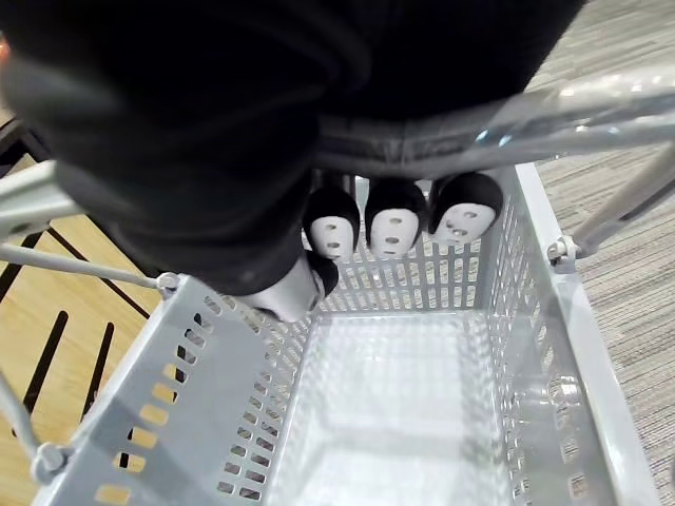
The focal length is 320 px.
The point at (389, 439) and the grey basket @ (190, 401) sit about 19.0 centimetres from each other.
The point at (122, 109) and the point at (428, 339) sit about 36.0 centimetres from each other.
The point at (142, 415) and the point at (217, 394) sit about 6.5 centimetres from each other.
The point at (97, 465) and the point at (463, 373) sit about 30.4 centimetres from each other.
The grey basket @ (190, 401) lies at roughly 23.4 centimetres from the camera.
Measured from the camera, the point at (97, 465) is 17.3 centimetres away.
